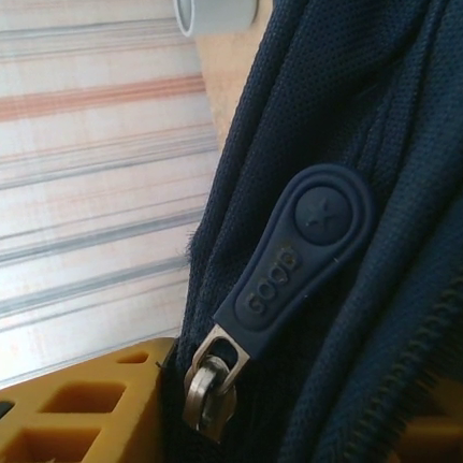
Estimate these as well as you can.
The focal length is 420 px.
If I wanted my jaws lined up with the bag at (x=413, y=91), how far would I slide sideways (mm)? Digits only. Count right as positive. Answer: +25
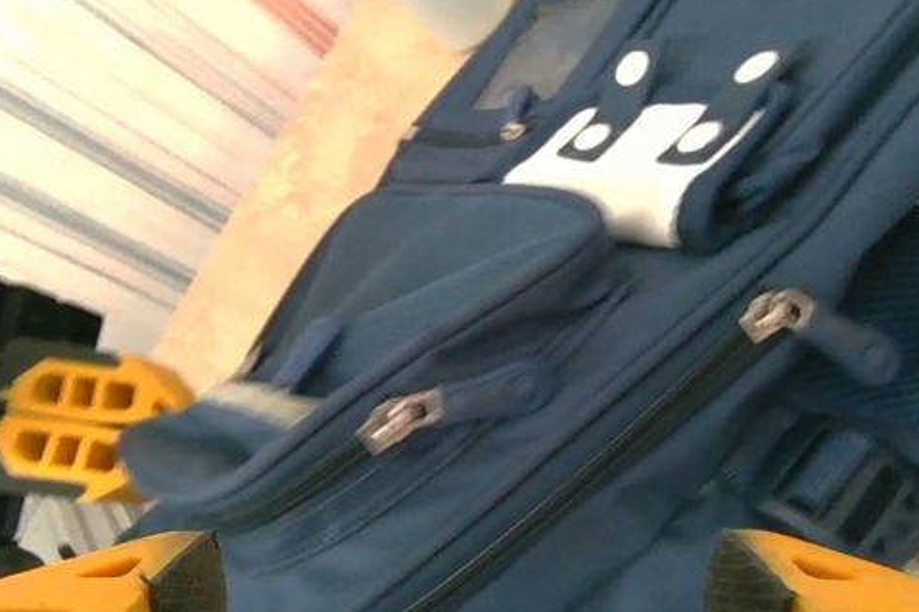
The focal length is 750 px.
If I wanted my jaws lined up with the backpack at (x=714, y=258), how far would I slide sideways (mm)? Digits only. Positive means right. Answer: +64
